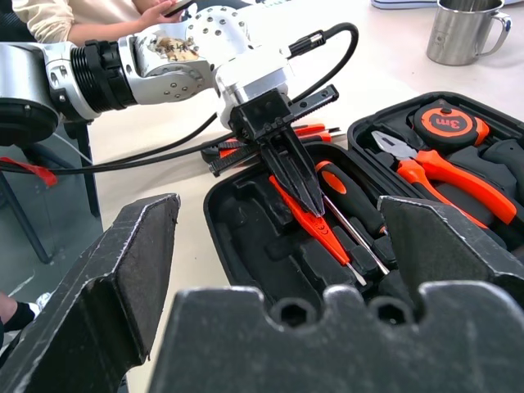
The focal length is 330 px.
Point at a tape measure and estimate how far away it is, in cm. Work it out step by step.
Position in the image: (446, 128)
Edges: (416, 112), (477, 144)
Span in pixels = √((477 − 416)² + (144 − 112)²) = 69 px
Actual span ≈ 6.3 cm
Depth = focal length × actual span / span in pixels = 330 × 6.3 / 69 = 30.1 cm
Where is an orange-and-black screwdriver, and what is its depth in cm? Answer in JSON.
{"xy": [315, 225], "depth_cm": 25.5}
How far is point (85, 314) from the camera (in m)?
0.056
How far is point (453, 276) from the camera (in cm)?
6.8
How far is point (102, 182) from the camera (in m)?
0.355
